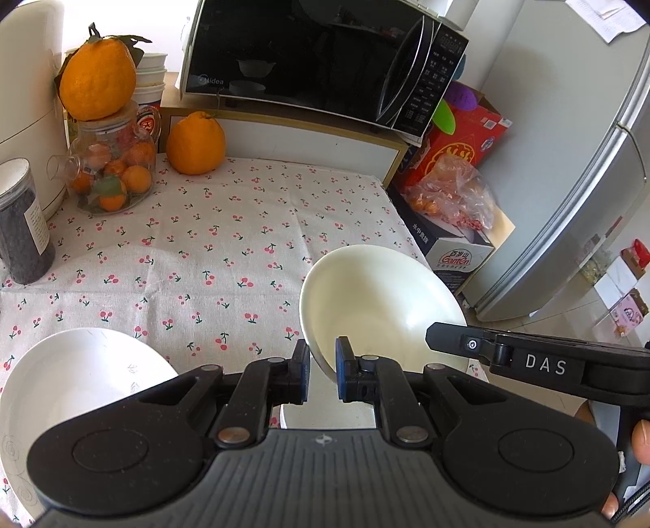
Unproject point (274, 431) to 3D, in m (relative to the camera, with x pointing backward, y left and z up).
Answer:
(-0.061, 0.011, -0.035)

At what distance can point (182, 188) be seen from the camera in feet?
1.118

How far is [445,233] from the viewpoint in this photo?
632 millimetres

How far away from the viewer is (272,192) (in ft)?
1.317

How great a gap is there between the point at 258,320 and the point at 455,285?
667mm

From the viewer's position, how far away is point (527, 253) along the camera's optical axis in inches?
24.35

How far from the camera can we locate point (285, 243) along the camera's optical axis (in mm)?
343

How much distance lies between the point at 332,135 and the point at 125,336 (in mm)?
438

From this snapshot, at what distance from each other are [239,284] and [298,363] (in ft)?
0.624

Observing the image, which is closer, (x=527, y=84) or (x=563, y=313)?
(x=527, y=84)

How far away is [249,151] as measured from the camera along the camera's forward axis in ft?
1.483

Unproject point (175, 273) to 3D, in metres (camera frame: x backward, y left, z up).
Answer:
(-0.263, 0.139, 0.002)

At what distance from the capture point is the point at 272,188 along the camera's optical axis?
407 mm

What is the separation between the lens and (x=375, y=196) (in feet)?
1.581

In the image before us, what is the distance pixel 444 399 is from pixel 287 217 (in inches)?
12.97

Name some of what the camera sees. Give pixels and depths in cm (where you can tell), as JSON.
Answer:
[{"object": "wide white bowl", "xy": [378, 301], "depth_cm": 19.3}, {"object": "black microwave", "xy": [317, 61], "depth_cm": 33.9}, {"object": "fridge", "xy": [577, 203], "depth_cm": 47.9}, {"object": "dark canister", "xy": [22, 228]}, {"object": "cherry-print tablecloth", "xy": [211, 244], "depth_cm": 30.5}, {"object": "white plate", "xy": [81, 382], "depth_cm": 15.5}]

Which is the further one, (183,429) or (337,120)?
(337,120)

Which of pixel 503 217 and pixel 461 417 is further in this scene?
pixel 503 217
